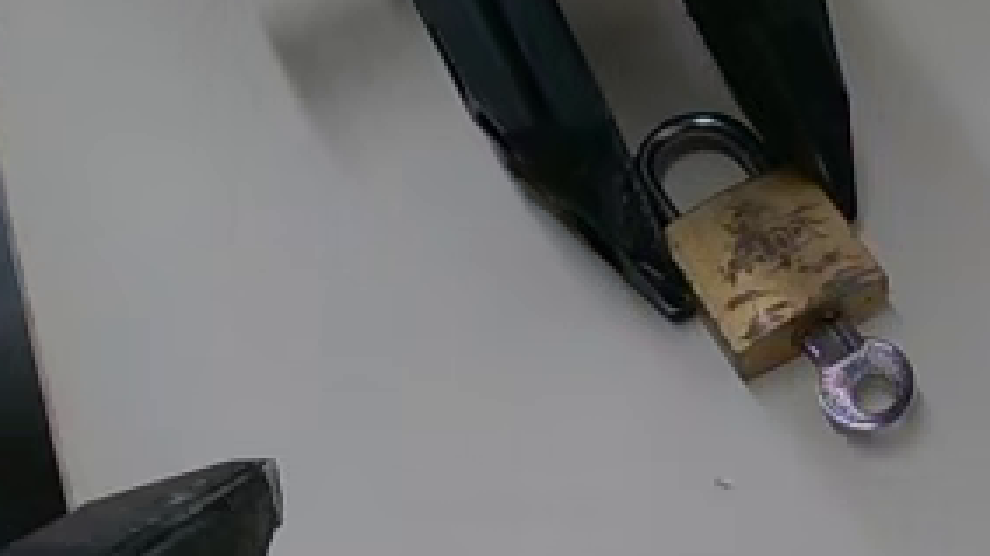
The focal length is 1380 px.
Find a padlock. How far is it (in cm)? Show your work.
Pixel: (785, 284)
Opposite edges: (704, 321), (852, 227)
Apparent size = √((852 - 704)² + (321 - 227)²) = 175 px
True size ≈ 2.6 cm
Distance from the camera = focal length · true size / apparent size = 1380 · 2.6 / 175 = 20.5 cm
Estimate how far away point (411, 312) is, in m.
0.203
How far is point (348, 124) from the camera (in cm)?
21.9
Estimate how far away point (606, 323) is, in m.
0.200
